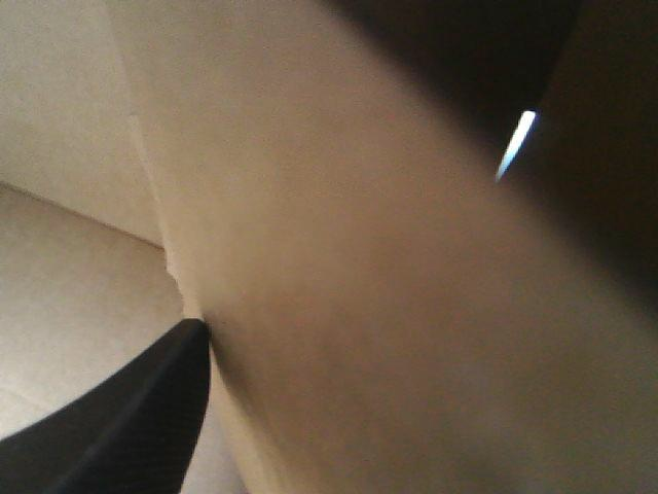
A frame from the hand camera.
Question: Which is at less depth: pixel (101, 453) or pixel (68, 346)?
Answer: Looking at pixel (101, 453) and pixel (68, 346), the camera sits closer to pixel (101, 453).

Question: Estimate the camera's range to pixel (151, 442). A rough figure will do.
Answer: In this image, the depth of pixel (151, 442) is roughly 9 centimetres.

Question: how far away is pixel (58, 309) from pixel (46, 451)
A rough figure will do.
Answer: Between pixel (46, 451) and pixel (58, 309), the distance is 16 centimetres.

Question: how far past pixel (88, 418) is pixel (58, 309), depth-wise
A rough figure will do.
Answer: Along the viewing axis, pixel (58, 309) lies beyond pixel (88, 418) by 14 centimetres.

